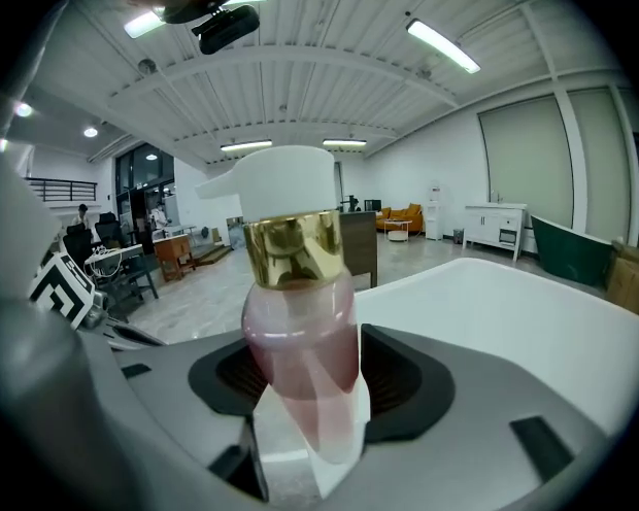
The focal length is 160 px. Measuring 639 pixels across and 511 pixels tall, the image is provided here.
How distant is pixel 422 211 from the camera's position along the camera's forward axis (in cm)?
341.4

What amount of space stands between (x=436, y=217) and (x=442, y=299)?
3298 millimetres

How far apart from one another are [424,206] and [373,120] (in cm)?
238.3

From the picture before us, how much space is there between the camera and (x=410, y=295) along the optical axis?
15.48 inches

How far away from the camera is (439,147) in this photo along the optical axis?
2.46m

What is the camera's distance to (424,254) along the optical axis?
215.1 centimetres

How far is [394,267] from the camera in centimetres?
188.9

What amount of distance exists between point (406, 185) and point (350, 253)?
3674 mm

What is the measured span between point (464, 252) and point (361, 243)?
6.833ft

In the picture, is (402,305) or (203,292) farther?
(203,292)

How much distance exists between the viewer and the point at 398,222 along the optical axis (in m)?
3.23

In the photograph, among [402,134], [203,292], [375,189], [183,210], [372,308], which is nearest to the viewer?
[372,308]

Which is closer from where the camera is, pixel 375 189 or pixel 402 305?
pixel 402 305

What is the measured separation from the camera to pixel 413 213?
3.48 metres

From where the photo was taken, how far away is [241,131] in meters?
2.56

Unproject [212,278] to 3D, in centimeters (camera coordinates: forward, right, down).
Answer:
(217.6, -168.7, 37.1)

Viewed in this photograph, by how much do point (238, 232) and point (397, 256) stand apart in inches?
163.80

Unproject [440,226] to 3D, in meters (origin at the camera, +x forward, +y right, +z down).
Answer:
(2.868, 2.638, -0.635)

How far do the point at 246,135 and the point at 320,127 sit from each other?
64.61 inches

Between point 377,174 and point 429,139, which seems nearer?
point 429,139

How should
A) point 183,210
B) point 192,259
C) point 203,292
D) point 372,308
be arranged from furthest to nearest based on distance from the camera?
1. point 183,210
2. point 192,259
3. point 203,292
4. point 372,308

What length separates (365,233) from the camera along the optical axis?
126.8cm

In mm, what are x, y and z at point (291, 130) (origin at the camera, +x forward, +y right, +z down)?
(2792, -611, -2699)
